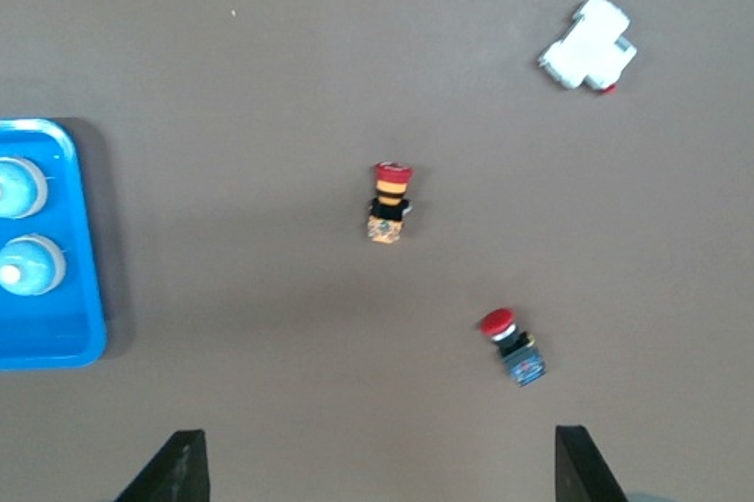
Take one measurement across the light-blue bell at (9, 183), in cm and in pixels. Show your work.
True span ≈ 6.0 cm
Edges: (9, 157), (9, 217)
Span in pixels = 217 − 157 = 60 px
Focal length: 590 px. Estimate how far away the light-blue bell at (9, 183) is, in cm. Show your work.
Distance from the camera = focal length × true span / span in pixels = 590 × 6.0 / 60 = 59.0 cm
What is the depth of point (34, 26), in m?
0.59
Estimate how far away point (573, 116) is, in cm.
59.4
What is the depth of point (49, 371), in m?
0.66
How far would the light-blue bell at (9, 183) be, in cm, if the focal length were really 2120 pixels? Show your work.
Distance from the camera = focal length × true span / span in pixels = 2120 × 6.0 / 60 = 212.0 cm
